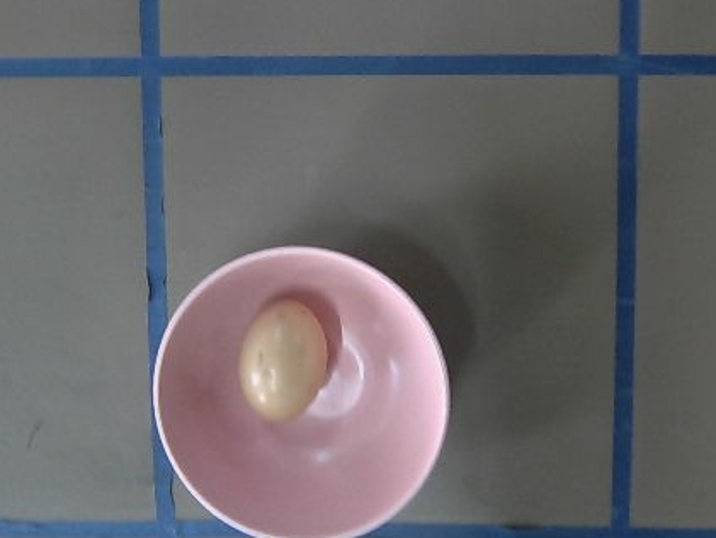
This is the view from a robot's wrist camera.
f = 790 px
- What's the depth to the point at (237, 0)?
[A] 87.1cm
[B] 40.8cm
[C] 8.9cm
[D] 19.1cm
- [B] 40.8cm
- How far does the camera sit from the point at (29, 79)?
[A] 80.9cm
[B] 42.4cm
[C] 22.2cm
- [B] 42.4cm
- What's the z-distance of the point at (244, 113) from the camera?
[A] 139.1cm
[B] 22.3cm
[C] 41.1cm
[D] 75.6cm
- [C] 41.1cm
- How far is the point at (441, 419) from where the picture was taken?
[A] 127.0cm
[B] 66.8cm
[C] 18.5cm
[D] 35.1cm
- [D] 35.1cm
- depth from camera for the point at (107, 220)
[A] 76.8cm
[B] 42.3cm
[C] 23.3cm
[D] 12.8cm
- [B] 42.3cm
- Find the real distance, not the image one, between the point at (225, 91) and the point at (244, 113). In centimetres, please.
- 1.5cm
- Give the depth of the point at (225, 91) relative to the camera.
[A] 10.6cm
[B] 20.8cm
[C] 41.1cm
[D] 5.4cm
- [C] 41.1cm
